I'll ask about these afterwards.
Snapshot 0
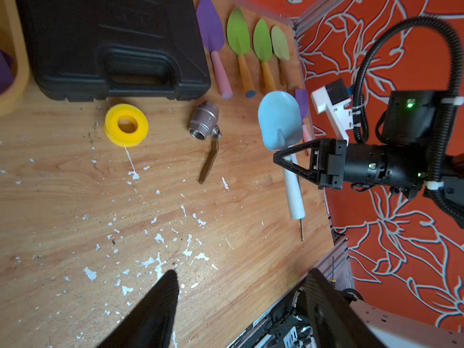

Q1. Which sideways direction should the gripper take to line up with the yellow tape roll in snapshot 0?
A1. Left

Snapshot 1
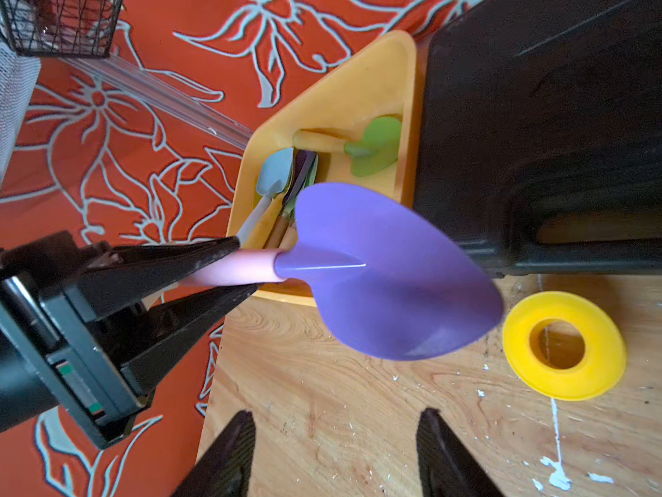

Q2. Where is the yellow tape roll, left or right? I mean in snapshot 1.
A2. Right

